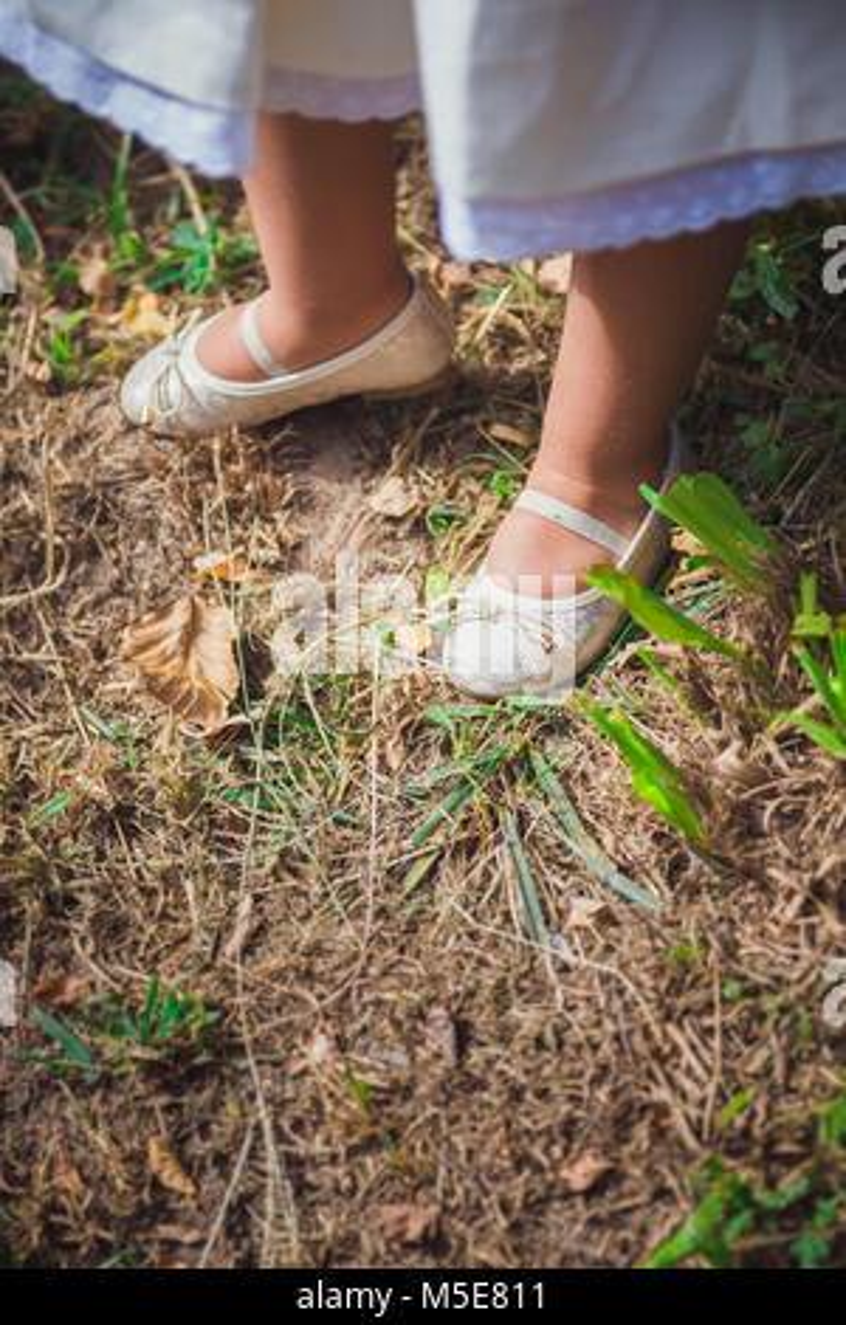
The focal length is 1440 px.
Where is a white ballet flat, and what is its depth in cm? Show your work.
Pixel: (283, 393)
Edges: (122, 401), (452, 342)
Apparent size = √((452 − 122)² + (401 − 342)²) = 335 px
Physical size ≈ 16.4 cm
Distance = focal length × physical size ÷ apparent size = 1440 × 16.4 ÷ 335 = 70.5 cm
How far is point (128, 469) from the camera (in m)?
0.732
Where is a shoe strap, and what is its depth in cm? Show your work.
Pixel: (573, 520)
Edges: (520, 494), (627, 548)
Apparent size = √((627 − 520)² + (548 − 494)²) = 120 px
Physical size ≈ 5.3 cm
Distance = focal length × physical size ÷ apparent size = 1440 × 5.3 ÷ 120 = 63.6 cm
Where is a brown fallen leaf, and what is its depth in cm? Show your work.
Pixel: (187, 658)
Edges: (164, 607), (218, 725)
Apparent size = √((218 − 164)² + (725 − 607)²) = 130 px
Physical size ≈ 6.1 cm
Distance = focal length × physical size ÷ apparent size = 1440 × 6.1 ÷ 130 = 67.6 cm
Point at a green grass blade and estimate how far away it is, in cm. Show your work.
Pixel: (658, 613)
Edges: (587, 570), (748, 663)
Apparent size = √((748 − 587)² + (663 − 570)²) = 186 px
Physical size ≈ 7.2 cm
Distance = focal length × physical size ÷ apparent size = 1440 × 7.2 ÷ 186 = 55.7 cm
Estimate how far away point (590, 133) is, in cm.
46.5
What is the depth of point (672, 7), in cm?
45.2
